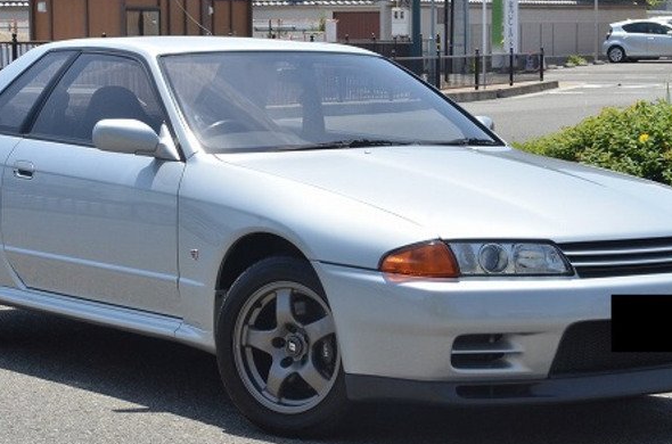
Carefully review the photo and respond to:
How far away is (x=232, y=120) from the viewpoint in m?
7.43

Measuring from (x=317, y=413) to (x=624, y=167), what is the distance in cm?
739

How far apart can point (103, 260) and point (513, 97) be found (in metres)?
33.2

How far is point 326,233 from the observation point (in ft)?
21.1

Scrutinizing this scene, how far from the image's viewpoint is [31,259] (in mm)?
7921

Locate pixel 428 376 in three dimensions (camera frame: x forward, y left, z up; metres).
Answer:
(6.25, -0.32, -0.53)

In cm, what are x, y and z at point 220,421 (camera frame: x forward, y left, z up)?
(699, 45, -77)

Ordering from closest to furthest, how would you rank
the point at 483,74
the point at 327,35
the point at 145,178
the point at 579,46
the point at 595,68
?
1. the point at 145,178
2. the point at 483,74
3. the point at 327,35
4. the point at 595,68
5. the point at 579,46

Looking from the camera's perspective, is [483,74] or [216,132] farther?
[483,74]

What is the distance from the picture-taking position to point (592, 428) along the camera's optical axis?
691 cm

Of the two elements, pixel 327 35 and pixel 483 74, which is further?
pixel 327 35

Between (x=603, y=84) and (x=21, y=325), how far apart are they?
37749 millimetres

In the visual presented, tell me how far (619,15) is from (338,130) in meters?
70.3

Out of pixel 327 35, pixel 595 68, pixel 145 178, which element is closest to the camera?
pixel 145 178

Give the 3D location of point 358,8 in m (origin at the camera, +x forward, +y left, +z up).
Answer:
(61.55, -0.75, 7.24)

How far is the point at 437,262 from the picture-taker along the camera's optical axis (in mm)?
6177

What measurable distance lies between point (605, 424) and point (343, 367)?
1.20 m

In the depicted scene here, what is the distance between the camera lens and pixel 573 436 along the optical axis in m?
6.76

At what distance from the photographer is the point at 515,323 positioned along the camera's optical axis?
613 centimetres

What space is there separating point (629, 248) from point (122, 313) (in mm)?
2221

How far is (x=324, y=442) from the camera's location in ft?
21.7

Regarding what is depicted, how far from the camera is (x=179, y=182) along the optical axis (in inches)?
282

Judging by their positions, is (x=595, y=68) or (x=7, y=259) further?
(x=595, y=68)
